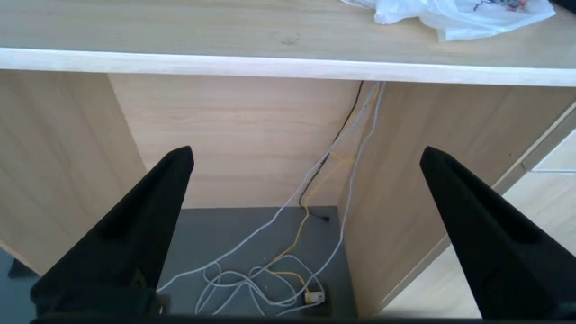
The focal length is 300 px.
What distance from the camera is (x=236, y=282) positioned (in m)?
1.07

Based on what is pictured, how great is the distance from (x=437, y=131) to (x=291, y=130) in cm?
47.0

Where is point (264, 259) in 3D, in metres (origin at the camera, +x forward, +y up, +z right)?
(1.116, -0.342, -0.071)

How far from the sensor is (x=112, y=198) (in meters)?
0.82

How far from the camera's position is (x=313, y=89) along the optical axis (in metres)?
0.84

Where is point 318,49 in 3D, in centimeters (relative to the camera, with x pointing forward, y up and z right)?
(27.7, 11.2, 3.3)

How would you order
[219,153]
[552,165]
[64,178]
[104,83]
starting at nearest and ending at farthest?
1. [552,165]
2. [64,178]
3. [104,83]
4. [219,153]

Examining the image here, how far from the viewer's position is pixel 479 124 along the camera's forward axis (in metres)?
0.48

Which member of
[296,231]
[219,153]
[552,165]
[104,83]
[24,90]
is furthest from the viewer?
[296,231]

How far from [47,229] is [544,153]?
83.7 cm

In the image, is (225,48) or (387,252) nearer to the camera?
(225,48)

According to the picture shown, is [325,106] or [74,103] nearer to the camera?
[74,103]

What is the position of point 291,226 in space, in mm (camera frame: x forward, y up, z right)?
(1192, -232, 32)

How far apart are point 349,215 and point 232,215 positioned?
0.47m

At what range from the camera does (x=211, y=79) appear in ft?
2.67

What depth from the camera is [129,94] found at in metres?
0.83

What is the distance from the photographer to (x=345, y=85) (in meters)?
0.84

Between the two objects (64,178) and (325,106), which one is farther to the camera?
(325,106)

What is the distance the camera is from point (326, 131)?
96.3 centimetres

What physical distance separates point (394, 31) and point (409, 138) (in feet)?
1.40

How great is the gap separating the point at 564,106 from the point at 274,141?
0.74 meters

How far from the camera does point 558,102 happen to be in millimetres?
356

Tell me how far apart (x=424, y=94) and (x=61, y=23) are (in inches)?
24.28
